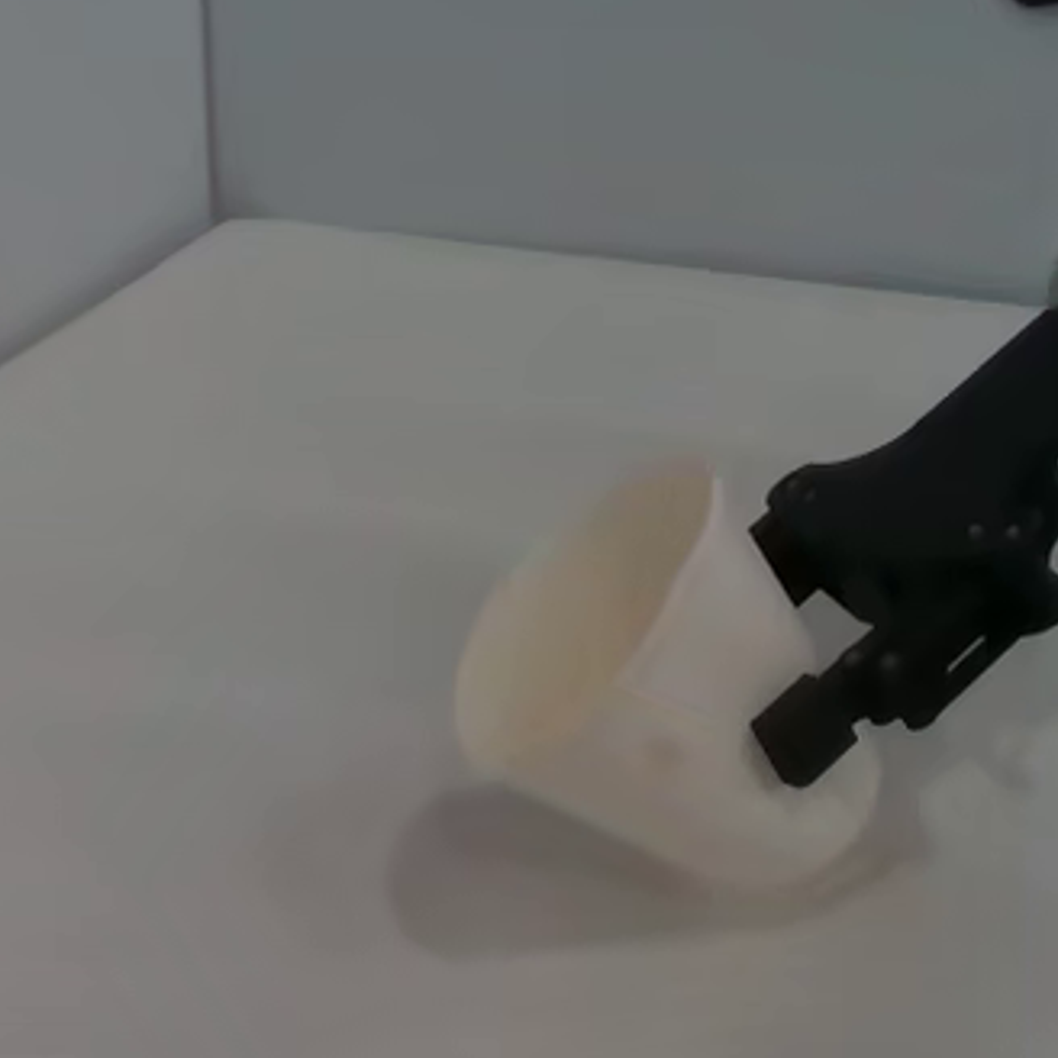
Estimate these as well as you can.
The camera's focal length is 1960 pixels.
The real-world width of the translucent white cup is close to 2.9 in.
